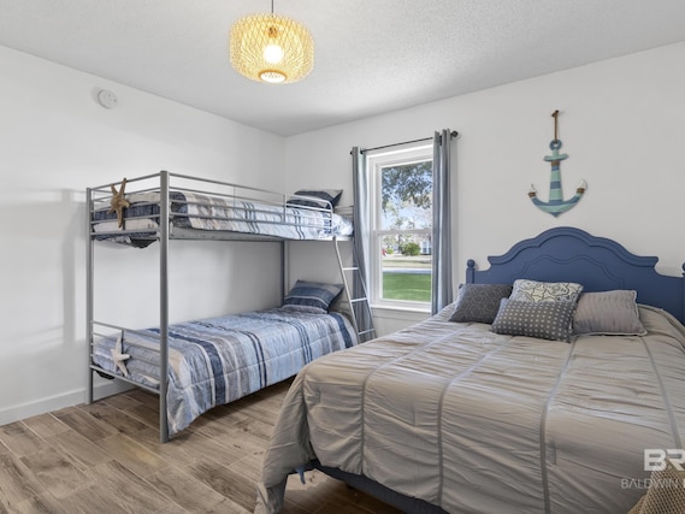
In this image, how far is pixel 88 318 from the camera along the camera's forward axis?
2.92 metres

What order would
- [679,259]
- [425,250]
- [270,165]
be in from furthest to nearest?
[270,165] → [425,250] → [679,259]

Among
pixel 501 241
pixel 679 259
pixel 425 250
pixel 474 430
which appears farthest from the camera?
pixel 425 250

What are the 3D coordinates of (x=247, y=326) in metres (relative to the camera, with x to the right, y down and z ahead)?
(-0.78, 0.57, 3.13)

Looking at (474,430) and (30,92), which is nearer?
(474,430)

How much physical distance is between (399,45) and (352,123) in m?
1.49

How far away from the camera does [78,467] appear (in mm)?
2035

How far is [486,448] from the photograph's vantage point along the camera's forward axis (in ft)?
3.90

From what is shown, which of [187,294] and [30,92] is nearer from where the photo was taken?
[30,92]

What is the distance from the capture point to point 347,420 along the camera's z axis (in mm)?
1522

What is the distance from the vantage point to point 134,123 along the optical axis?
318cm

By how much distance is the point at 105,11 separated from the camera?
2181mm

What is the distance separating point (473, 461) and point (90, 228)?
3002 millimetres

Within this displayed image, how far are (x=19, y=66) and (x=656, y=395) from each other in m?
3.92

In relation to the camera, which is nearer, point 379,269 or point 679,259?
point 679,259

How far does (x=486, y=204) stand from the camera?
3105mm

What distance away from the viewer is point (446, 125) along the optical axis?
3302mm

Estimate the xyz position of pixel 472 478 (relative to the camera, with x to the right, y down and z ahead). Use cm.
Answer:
(42, 72, 121)

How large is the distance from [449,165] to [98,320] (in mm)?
3093

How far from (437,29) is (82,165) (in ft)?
8.85

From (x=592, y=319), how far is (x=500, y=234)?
1077 mm

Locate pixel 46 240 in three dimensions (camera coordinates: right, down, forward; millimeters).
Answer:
(-2080, -120, 2746)

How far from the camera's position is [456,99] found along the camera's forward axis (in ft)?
10.6
